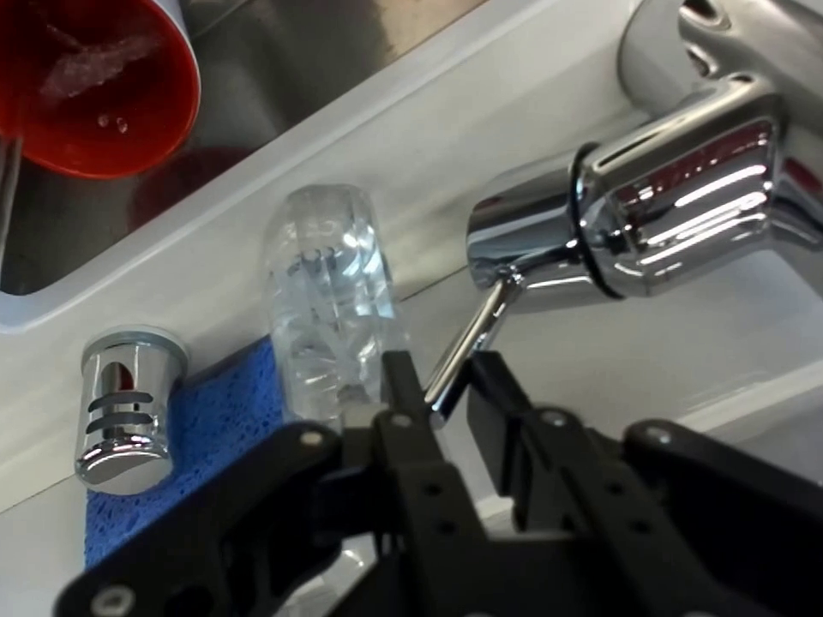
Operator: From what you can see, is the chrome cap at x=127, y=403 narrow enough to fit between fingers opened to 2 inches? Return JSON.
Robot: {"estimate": true}
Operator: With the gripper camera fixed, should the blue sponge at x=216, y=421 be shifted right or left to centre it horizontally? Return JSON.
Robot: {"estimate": "right"}
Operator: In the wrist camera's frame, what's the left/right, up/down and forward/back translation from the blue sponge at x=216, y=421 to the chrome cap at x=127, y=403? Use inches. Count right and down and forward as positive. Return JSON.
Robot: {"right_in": -1.2, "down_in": -0.4, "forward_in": -0.8}
